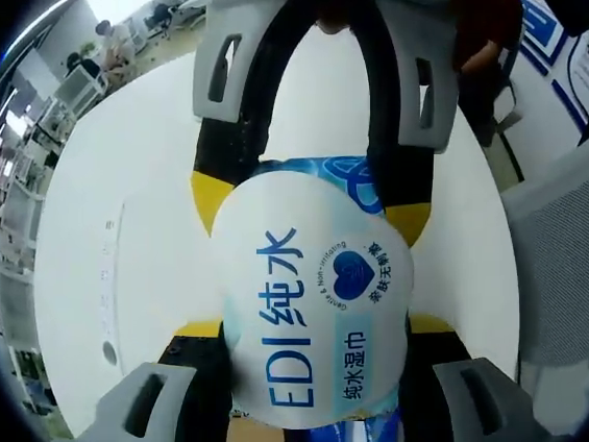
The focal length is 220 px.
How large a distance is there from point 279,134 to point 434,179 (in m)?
0.20

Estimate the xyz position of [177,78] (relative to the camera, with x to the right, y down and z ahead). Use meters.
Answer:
(-0.270, -0.318, 0.371)

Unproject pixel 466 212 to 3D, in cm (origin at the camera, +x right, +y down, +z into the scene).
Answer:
(20.7, -1.1, 20.8)

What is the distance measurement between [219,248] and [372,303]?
2.29 inches

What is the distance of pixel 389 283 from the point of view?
2.75 inches

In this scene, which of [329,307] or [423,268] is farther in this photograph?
[423,268]

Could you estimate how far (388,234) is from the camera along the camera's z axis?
7.3cm

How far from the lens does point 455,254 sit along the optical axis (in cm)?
19.6

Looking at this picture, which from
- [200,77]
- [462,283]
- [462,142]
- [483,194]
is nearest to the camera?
[200,77]

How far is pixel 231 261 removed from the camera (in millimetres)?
76

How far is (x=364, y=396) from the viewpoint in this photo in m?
0.06

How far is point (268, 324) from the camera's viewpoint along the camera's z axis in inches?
2.74

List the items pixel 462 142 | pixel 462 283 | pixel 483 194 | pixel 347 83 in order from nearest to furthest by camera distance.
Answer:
pixel 462 283 < pixel 483 194 < pixel 462 142 < pixel 347 83

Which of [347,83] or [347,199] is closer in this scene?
[347,199]

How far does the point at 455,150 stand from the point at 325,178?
266 mm

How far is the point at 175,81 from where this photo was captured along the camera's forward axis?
14.48 inches

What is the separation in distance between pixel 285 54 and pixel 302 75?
11.70 inches

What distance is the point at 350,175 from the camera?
0.09 metres

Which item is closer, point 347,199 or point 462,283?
point 347,199

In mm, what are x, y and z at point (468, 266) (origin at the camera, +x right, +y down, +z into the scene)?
(196, 52, 189)

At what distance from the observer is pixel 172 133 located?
0.31 metres

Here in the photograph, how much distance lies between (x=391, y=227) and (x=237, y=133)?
0.213 feet
